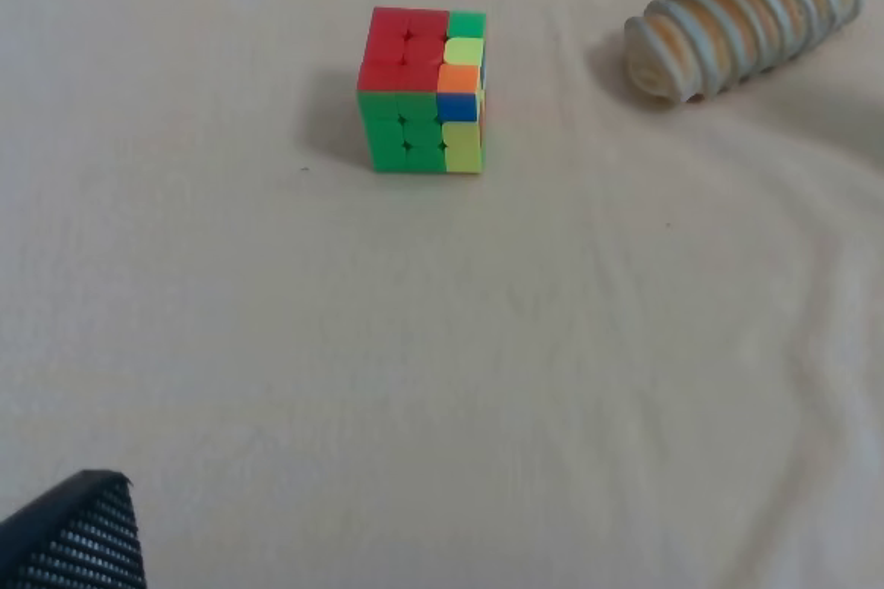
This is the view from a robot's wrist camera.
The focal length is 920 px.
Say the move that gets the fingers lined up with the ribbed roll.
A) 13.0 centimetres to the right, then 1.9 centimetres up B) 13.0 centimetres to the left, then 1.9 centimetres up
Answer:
A
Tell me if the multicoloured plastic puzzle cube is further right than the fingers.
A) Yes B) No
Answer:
B
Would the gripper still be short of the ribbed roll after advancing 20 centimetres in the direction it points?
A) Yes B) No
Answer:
A
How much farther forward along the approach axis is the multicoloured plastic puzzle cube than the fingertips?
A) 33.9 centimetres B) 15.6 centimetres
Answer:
A
